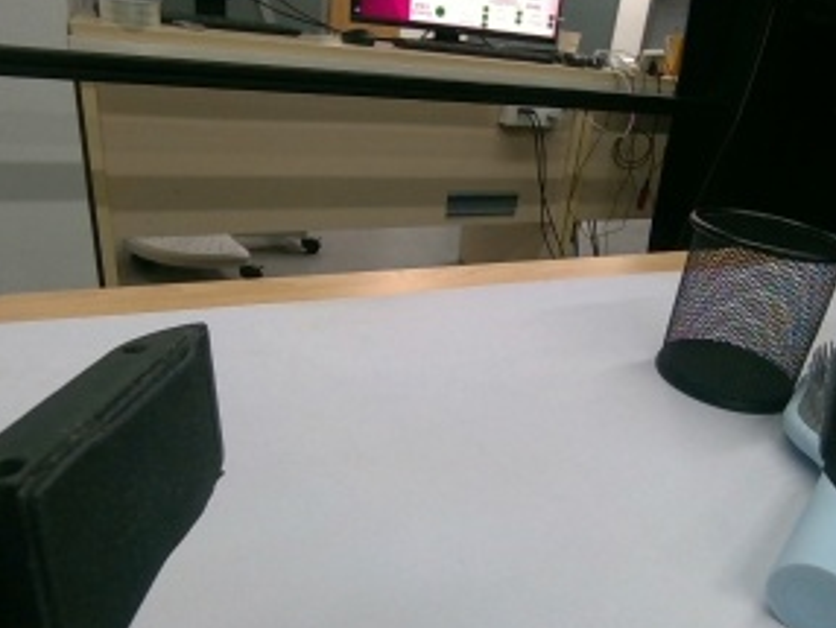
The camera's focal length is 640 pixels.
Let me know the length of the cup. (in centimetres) 12cm.
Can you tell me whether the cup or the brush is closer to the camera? The brush.
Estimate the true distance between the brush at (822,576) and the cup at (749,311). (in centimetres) 16cm.
